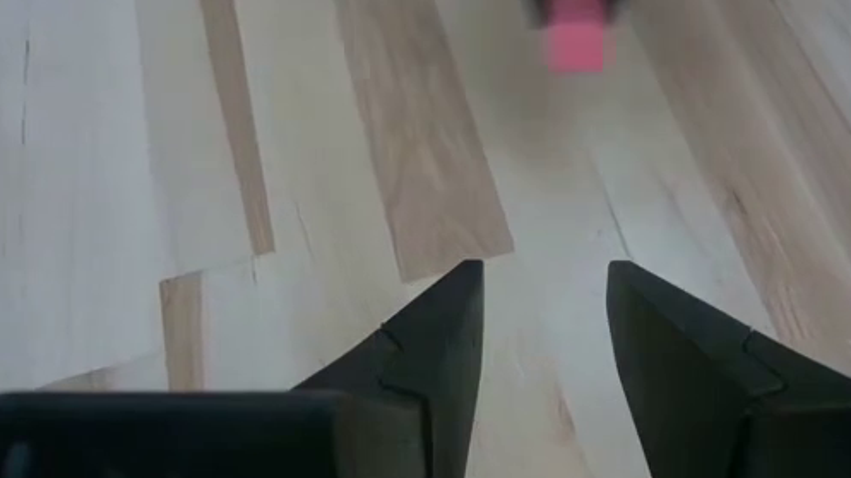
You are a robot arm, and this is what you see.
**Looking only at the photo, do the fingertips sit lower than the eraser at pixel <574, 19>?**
yes

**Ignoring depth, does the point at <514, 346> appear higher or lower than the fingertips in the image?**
lower

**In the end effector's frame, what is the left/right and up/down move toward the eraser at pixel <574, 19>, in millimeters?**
15 to the right / 42 up

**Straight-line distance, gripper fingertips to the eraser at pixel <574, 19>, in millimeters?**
102

